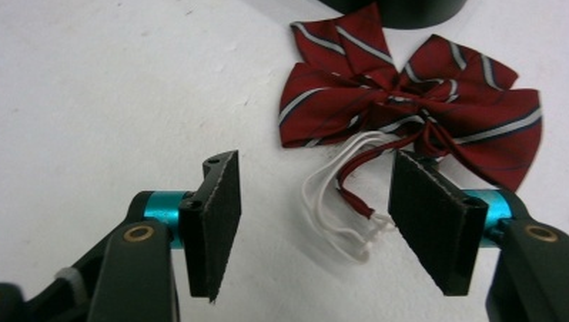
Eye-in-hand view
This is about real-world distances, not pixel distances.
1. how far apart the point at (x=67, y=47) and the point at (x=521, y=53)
approximately 0.300 meters
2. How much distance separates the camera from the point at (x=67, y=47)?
approximately 0.176 meters
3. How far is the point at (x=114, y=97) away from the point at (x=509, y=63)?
approximately 0.257 meters
